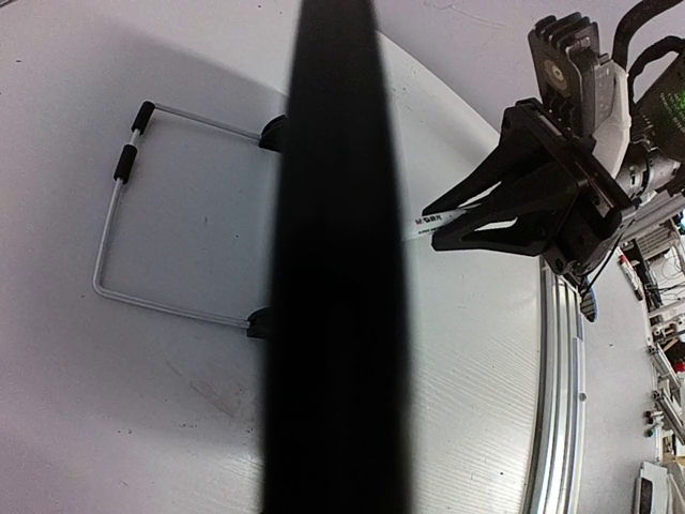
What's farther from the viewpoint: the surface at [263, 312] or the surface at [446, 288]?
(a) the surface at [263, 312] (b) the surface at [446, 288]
(b)

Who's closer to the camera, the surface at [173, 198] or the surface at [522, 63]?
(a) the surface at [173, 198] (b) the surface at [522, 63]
(a)

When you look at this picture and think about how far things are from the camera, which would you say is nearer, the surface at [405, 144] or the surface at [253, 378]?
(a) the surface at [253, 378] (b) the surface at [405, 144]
(a)

